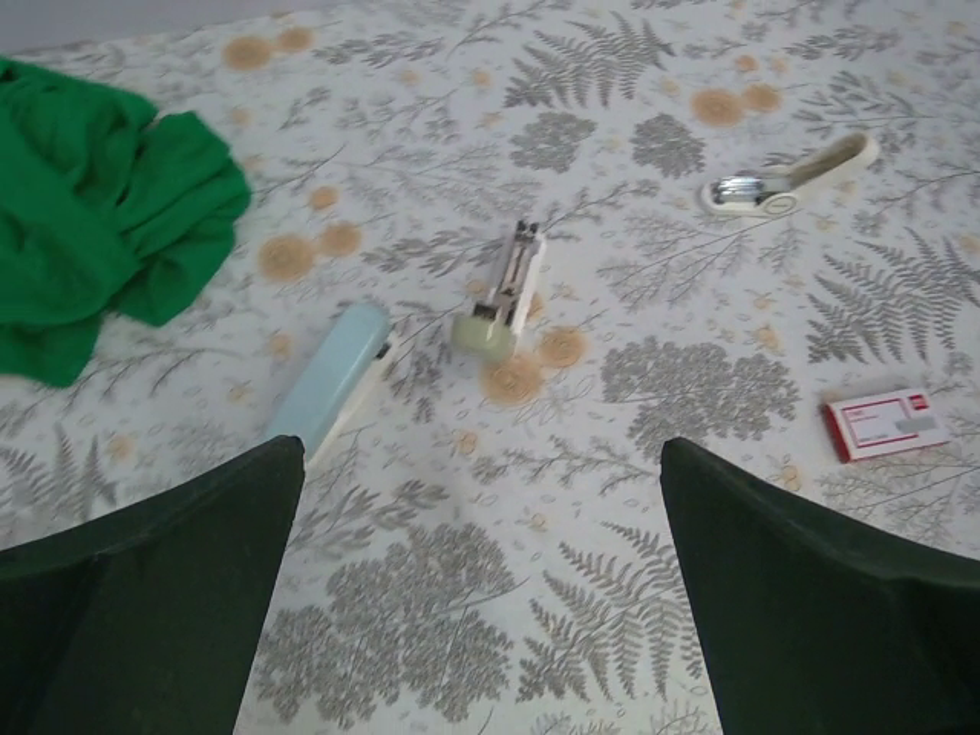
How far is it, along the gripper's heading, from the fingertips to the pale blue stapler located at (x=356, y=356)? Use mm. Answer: ~154 mm
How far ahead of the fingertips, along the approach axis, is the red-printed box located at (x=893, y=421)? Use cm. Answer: ~13.7 cm
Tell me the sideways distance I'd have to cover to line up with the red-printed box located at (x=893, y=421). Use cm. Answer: 26.0 cm to the right
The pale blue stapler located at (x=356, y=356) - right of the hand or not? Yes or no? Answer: No
